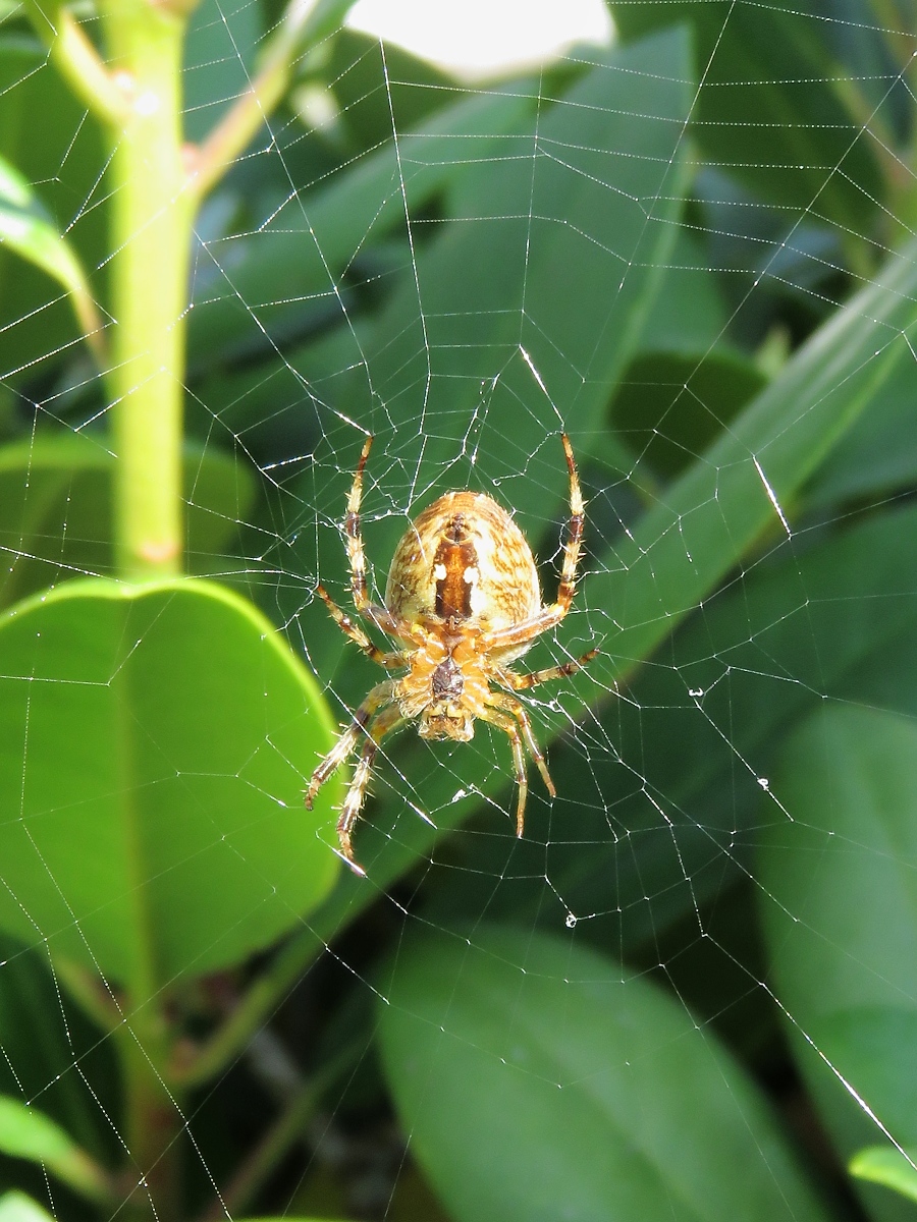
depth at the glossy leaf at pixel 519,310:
5 in
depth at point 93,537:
5 in
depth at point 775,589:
5 in
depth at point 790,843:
4 in
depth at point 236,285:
5 in
